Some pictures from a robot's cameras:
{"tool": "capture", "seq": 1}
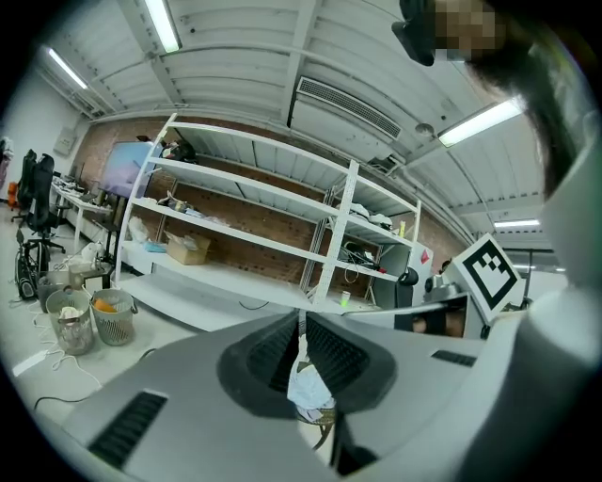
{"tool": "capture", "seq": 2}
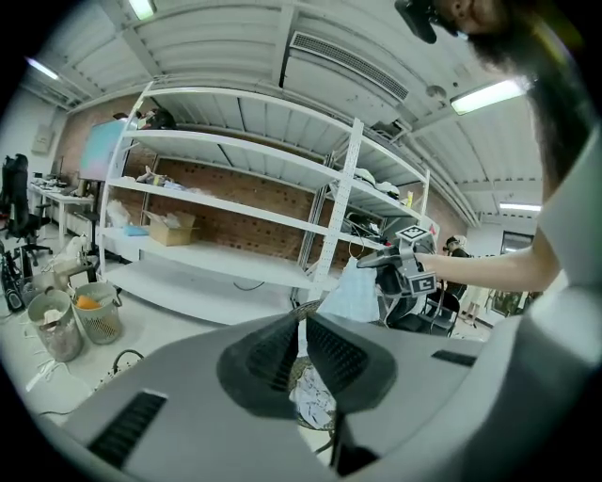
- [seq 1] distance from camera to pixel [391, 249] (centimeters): 175
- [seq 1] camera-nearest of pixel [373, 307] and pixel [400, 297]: pixel [400, 297]
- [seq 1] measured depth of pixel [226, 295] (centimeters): 157
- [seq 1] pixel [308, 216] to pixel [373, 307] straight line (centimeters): 135
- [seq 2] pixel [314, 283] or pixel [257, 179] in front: pixel [314, 283]
